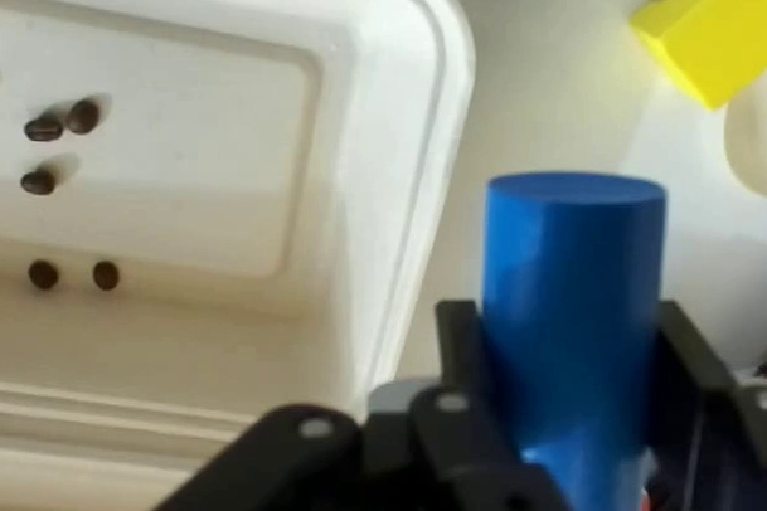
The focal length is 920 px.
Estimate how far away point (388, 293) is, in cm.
27.4
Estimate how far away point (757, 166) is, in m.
0.306
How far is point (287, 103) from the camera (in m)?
0.289
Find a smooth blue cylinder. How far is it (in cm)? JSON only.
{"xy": [572, 223], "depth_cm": 14.1}
